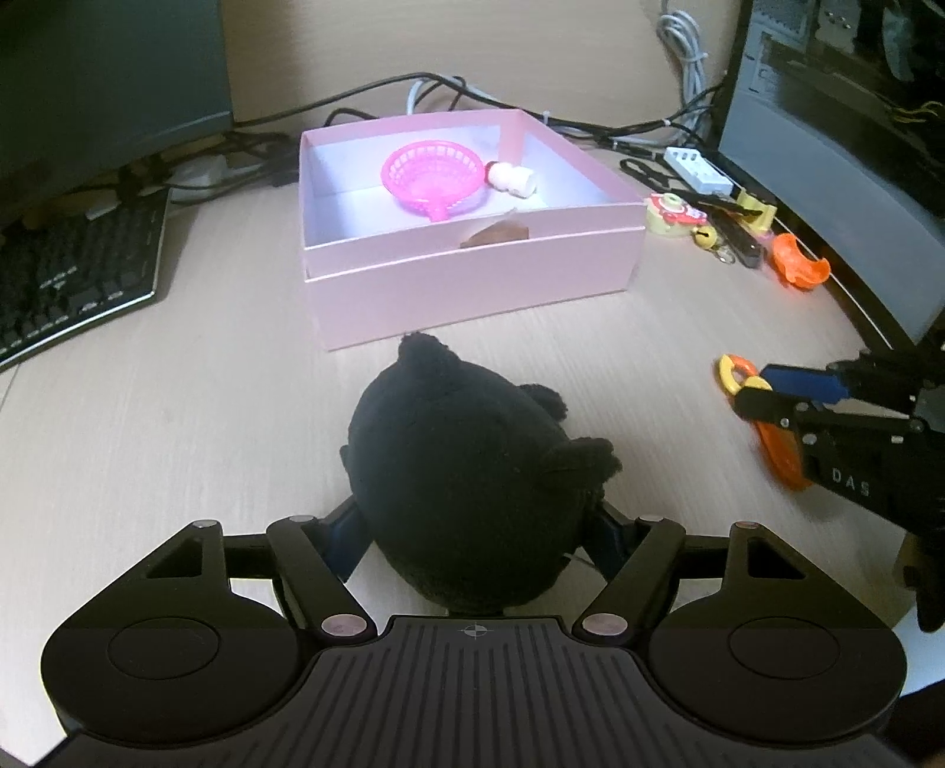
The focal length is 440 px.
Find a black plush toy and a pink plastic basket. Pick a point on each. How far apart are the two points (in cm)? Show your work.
Black plush toy: pixel (467, 473), depth: about 10.6 cm
Pink plastic basket: pixel (432, 175), depth: about 32.4 cm
Difference in the image plane: about 19.3 cm
Depth difference = 32.4 - 10.6 = 21.8 cm
Straight-line distance = sqrt(difference in the image plane^2 + depth difference^2) = sqrt(19.3^2 + 21.8^2) = 29.1 cm
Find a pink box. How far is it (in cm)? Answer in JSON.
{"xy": [473, 278], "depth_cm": 23.5}
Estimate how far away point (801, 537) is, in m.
0.174
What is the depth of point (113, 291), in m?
0.246
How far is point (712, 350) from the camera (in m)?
0.253
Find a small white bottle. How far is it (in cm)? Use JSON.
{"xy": [512, 179], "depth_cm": 34.2}
